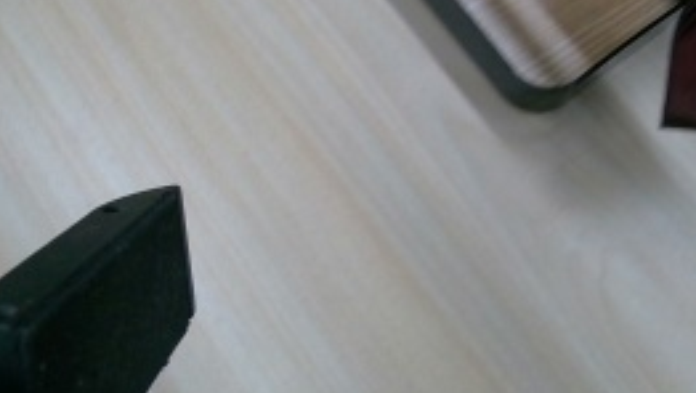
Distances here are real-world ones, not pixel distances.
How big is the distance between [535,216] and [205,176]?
0.14 metres

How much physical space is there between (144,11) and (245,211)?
0.11 metres

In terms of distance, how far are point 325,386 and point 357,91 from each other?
4.88 inches

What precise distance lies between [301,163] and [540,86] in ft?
0.35

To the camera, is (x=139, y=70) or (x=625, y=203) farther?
(x=139, y=70)

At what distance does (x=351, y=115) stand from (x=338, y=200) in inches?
1.50

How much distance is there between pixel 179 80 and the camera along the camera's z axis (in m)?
0.27

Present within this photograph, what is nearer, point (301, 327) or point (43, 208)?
point (301, 327)

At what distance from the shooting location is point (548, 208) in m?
0.24

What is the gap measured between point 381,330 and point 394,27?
0.13m

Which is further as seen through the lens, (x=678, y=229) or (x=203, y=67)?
(x=203, y=67)

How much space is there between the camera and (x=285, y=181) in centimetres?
25.2

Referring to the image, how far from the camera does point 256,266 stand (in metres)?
0.25

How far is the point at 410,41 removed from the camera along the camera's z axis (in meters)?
0.26

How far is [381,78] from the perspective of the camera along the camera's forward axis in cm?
25.5

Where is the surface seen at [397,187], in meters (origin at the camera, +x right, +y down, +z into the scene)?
(0.021, -0.004, 0.245)

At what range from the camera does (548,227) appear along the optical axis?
0.770ft

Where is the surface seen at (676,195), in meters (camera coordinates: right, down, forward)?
(0.139, 0.000, 0.231)

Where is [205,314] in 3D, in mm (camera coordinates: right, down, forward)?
(-57, 48, 245)

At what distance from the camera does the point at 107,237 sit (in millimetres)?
79

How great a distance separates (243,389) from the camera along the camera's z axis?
23.7 centimetres
